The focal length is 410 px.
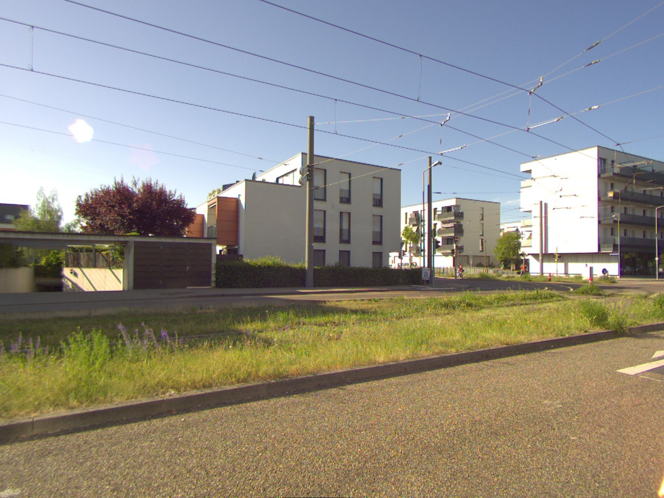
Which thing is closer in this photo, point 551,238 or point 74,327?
point 74,327

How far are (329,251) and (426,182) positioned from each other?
10.4m

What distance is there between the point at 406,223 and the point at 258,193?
47.7 meters

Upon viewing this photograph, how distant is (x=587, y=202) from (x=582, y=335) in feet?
183

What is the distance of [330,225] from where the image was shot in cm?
3046

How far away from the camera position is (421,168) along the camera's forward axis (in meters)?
31.5

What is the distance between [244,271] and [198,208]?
718 inches

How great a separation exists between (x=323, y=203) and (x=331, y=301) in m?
17.1

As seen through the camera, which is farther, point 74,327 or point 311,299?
point 311,299

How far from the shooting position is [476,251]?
259ft

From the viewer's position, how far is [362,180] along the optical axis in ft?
106

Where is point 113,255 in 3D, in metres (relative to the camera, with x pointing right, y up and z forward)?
(-13.82, -0.40, 25.41)

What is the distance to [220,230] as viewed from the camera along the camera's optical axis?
88.7 feet

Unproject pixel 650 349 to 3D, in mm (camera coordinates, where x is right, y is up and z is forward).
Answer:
(5215, -1577, 6875)

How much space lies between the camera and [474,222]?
7878cm

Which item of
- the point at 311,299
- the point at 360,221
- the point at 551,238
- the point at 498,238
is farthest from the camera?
the point at 498,238

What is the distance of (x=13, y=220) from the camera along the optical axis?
47593mm

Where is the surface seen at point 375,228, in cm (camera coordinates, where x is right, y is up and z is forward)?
(349, 156, 3312)

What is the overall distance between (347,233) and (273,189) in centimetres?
683

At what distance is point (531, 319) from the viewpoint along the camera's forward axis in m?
8.66

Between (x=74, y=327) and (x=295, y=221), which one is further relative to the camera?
(x=295, y=221)

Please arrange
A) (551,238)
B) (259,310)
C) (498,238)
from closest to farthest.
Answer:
(259,310) → (551,238) → (498,238)

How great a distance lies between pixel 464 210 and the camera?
7730 centimetres
